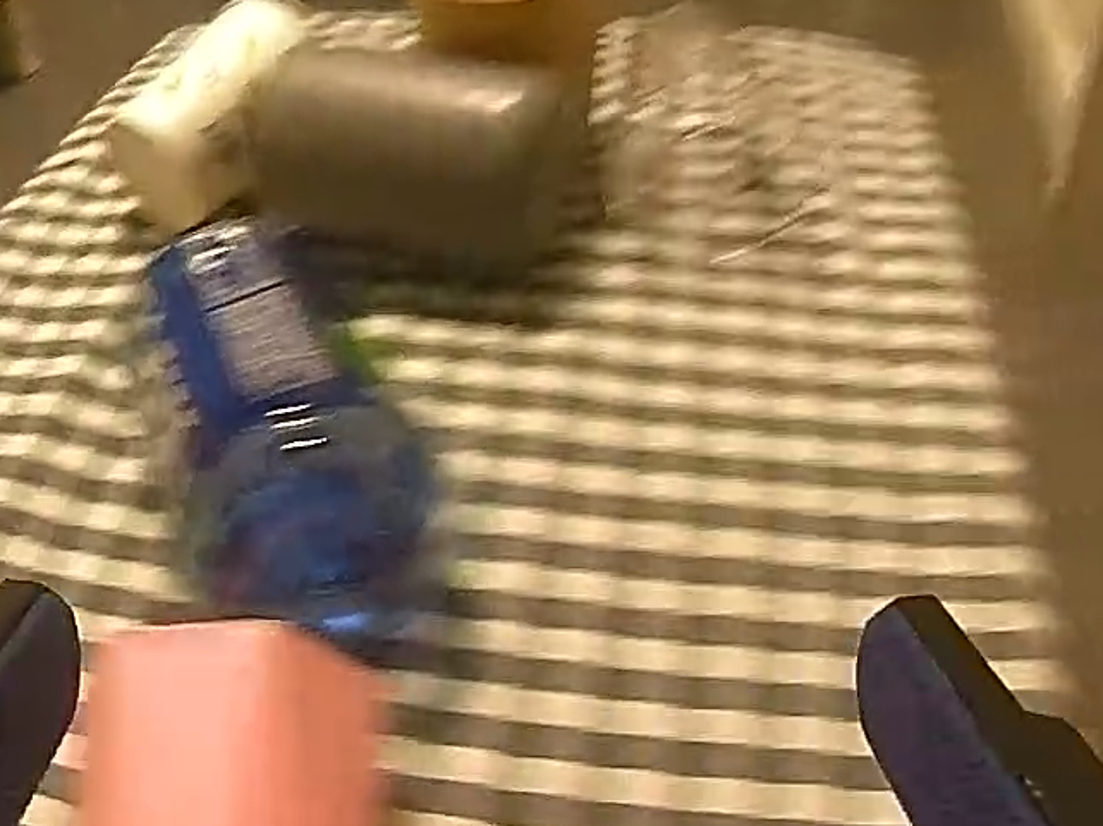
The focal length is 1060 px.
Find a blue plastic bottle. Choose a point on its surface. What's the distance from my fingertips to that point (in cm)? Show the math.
Where the fingertips would meet: at (482, 597), depth ~ 12.9 cm
Blue plastic bottle: at (304, 481), depth ~ 23.7 cm
Ahead = object depth - fingertip depth = 23.7 - 12.9 = 10.8 cm
Right of the fingertips ~ -3.9 cm
Down from the fingertips ~ 0.4 cm
Straight-line distance = sqrt(ahead**2 + right**2 + down**2) = sqrt(10.8**2 + (-3.9)**2 + 0.4**2) = 11.5 cm
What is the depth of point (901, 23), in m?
1.737
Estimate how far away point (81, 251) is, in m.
0.407
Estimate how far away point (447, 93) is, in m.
0.353
